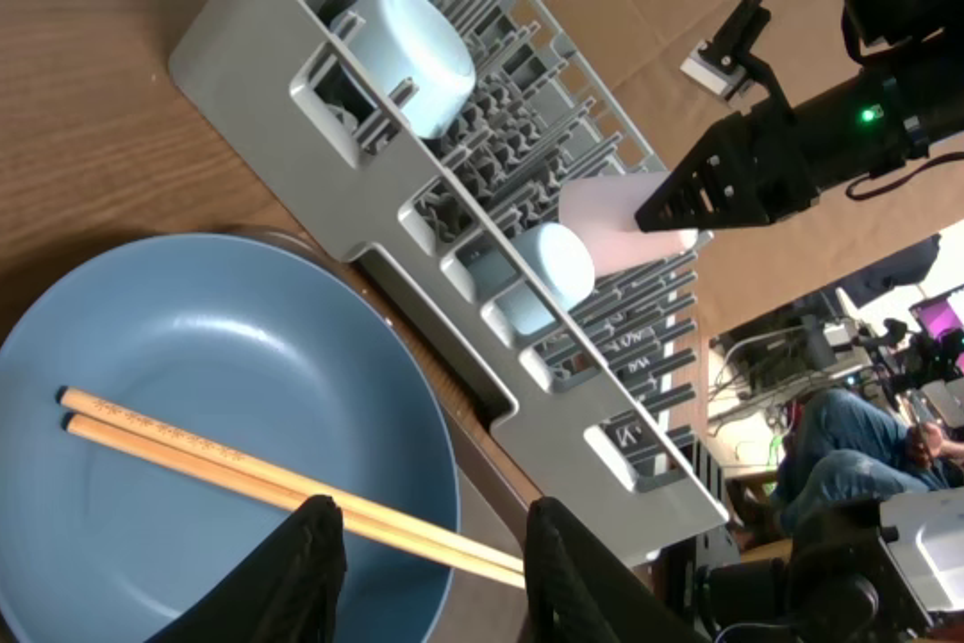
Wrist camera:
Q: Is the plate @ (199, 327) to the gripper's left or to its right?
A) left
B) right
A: A
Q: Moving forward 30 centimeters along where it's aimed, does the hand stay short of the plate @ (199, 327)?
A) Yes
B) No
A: B
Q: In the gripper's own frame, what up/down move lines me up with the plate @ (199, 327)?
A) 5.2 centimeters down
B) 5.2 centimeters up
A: A
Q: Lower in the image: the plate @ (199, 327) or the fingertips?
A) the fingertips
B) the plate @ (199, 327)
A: A
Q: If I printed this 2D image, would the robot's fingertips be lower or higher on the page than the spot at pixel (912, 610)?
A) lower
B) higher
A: B
